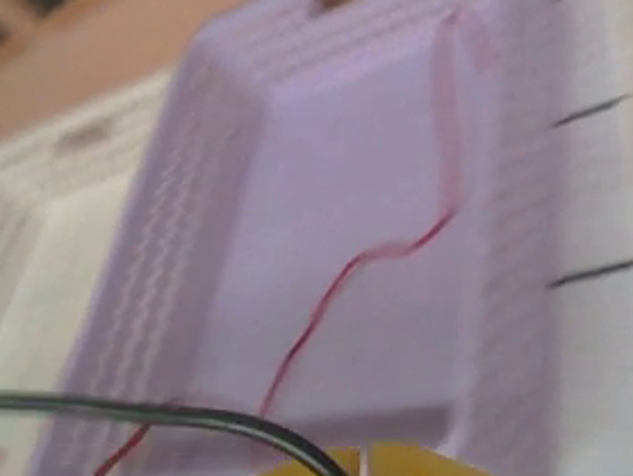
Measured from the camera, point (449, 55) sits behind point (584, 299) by 6.0 inches.
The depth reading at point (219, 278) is 23.1 inches.
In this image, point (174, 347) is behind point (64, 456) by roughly 2.8 inches.
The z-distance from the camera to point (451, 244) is 18.7 inches.
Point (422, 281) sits 18.7 inches from the camera.
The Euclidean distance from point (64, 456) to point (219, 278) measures 6.1 inches.
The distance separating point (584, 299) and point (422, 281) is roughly 3.7 inches.
